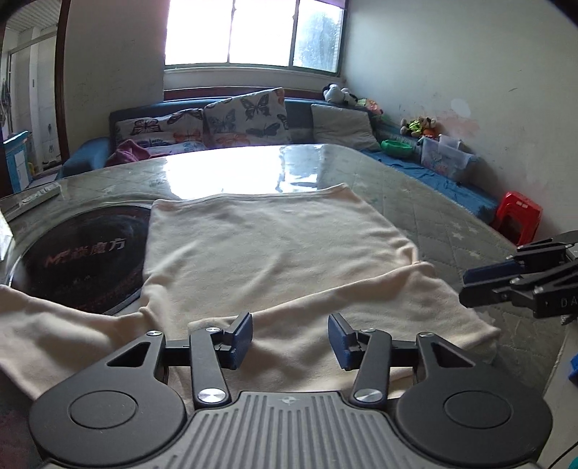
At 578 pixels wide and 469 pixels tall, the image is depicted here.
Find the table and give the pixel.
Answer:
[452, 224]

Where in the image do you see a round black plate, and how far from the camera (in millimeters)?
[82, 253], 237 millimeters

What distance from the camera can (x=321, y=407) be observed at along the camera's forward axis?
0.194 ft

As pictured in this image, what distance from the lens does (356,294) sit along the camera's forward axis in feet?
0.698

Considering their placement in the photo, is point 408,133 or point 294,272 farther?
point 408,133

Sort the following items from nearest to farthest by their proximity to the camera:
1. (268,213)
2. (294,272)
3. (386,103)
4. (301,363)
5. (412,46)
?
(301,363) < (294,272) < (268,213) < (412,46) < (386,103)

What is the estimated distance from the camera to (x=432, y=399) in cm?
5.5

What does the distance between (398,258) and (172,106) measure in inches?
72.41

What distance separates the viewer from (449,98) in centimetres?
166.1

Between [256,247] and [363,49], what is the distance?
3115 millimetres

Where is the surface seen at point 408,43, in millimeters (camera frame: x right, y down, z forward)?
(1118, -1993, 1744)

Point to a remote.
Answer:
[33, 198]

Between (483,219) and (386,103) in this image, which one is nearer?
(483,219)

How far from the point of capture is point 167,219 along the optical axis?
11.49 inches

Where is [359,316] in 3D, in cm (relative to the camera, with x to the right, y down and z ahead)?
(5.3, 4.8, 19.8)

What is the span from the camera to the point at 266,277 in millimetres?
229

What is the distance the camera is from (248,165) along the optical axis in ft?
1.582

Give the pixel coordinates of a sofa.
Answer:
(299, 123)

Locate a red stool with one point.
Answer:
[520, 216]

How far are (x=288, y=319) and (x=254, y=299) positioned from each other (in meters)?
0.034

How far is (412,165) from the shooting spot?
1.817 metres

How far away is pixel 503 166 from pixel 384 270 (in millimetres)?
2033
